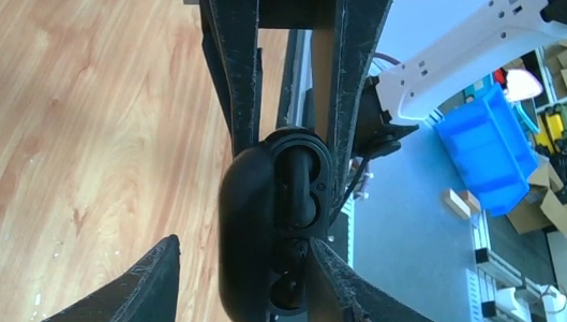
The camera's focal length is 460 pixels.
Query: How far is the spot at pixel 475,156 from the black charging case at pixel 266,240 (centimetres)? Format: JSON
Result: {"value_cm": 94.1}
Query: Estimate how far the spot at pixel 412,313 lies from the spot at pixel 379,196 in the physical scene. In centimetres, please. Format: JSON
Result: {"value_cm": 67.6}
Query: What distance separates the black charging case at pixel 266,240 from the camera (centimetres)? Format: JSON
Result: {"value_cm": 13.5}
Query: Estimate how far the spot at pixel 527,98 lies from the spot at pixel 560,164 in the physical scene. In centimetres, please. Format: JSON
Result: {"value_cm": 63.8}
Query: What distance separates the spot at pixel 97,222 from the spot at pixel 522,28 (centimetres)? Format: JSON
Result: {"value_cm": 41.0}
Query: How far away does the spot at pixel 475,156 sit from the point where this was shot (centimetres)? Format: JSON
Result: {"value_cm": 98.8}
